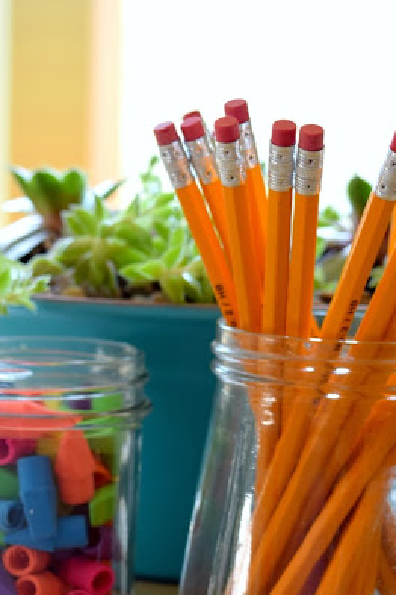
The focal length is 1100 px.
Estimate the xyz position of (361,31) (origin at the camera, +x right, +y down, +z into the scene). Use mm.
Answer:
(483, -782, 3234)

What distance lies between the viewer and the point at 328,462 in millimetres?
429

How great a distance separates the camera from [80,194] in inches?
25.7

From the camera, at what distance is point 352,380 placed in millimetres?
429

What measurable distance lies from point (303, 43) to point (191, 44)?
0.33 metres

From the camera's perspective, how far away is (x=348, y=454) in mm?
431

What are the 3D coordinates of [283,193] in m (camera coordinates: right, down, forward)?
(0.03, -0.04, 0.41)

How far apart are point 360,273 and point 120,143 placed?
2738mm

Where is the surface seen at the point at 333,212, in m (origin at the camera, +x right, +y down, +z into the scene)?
(0.08, -0.05, 0.68)

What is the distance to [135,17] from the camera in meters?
3.14

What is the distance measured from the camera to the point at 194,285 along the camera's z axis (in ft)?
1.75

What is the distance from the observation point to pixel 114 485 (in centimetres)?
49

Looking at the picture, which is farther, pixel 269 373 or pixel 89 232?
pixel 89 232

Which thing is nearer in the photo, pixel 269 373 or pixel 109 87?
pixel 269 373

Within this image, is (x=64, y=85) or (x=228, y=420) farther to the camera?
(x=64, y=85)

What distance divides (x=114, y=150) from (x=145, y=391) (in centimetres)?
259

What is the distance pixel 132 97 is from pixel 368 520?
281 cm

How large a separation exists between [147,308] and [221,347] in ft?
0.25

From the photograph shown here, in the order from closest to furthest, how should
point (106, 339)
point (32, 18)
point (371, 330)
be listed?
point (371, 330), point (106, 339), point (32, 18)

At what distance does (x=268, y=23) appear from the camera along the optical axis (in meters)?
3.22

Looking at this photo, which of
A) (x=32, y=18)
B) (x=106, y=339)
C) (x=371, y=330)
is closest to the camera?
(x=371, y=330)

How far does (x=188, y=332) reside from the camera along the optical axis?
535 mm

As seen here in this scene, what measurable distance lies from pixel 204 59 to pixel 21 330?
9.11 ft
